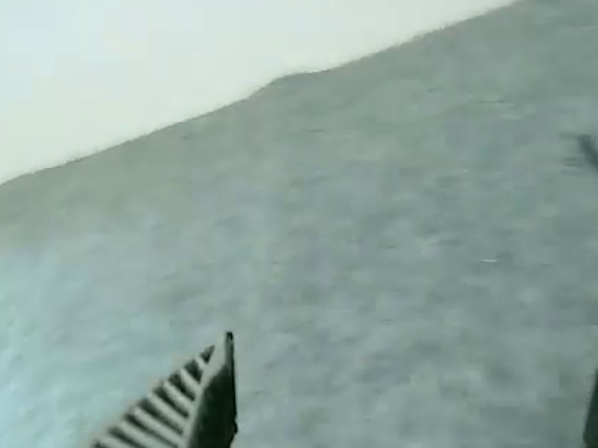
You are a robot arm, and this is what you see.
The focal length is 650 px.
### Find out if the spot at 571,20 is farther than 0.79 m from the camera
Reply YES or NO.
NO

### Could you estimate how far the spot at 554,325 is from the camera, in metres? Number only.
0.275

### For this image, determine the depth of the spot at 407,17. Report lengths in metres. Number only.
0.482

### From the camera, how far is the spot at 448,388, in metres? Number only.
0.273

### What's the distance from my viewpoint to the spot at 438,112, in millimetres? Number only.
403

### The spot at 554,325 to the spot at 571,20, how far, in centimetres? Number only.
23.3

